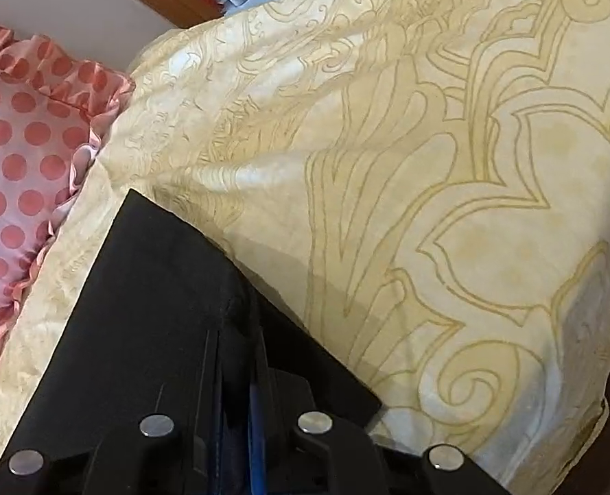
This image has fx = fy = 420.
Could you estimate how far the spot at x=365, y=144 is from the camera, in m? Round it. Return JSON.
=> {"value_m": 0.14}
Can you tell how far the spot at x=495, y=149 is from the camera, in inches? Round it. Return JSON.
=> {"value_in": 4}
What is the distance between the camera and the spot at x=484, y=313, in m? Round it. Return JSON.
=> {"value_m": 0.09}
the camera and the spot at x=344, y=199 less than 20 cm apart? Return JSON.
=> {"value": true}
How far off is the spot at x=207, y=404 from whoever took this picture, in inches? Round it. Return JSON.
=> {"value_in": 3}
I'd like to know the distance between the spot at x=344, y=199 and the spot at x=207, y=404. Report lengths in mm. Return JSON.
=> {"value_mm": 76}
